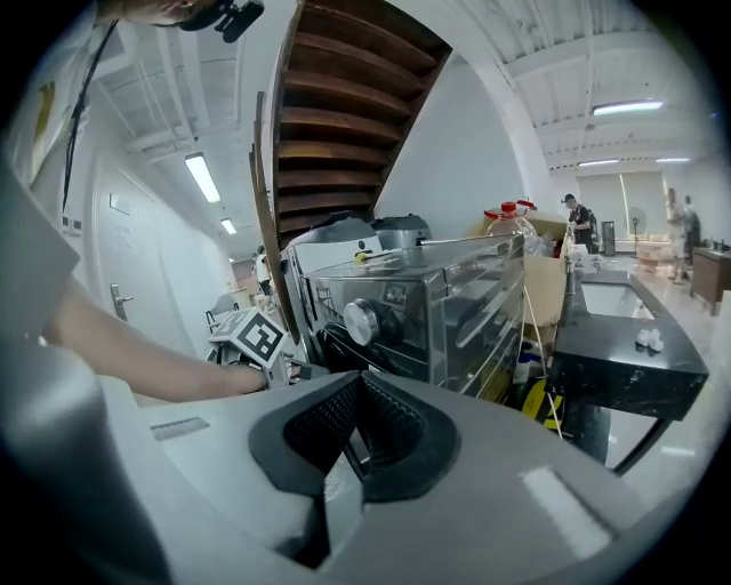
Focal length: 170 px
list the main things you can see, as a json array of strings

["wooden staircase", "white door", "countertop with a sink", "cardboard box", "clear plastic jug with a red cap", "appliance with a round silver knob", "black and white square marker", "person's arm", "ceiling lights", "people in the background"]

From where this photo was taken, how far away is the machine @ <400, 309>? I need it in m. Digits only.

0.179

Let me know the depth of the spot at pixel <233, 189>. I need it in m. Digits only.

2.276

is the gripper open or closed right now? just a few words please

mostly closed, tips nearly touching

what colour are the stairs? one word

brown

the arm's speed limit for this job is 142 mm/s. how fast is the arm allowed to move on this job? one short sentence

the arm can move at up to 142 mm/s.

